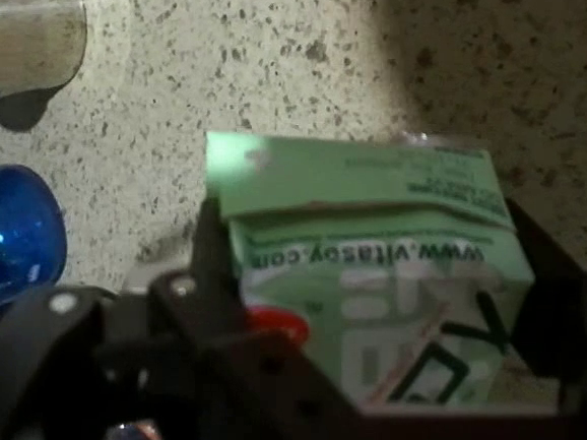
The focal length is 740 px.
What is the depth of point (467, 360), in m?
0.143
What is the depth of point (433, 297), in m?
0.137
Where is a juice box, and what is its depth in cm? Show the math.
Position in the image: (369, 272)
Edges: (232, 265), (533, 284)
Span in the image = sqrt((533 - 232)^2 + (284 - 265)^2) = 302 px
Physical span: about 5.6 cm
Distance = focal length * physical span / span in the image = 740 * 5.6 / 302 = 13.7 cm
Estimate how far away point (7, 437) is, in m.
0.089
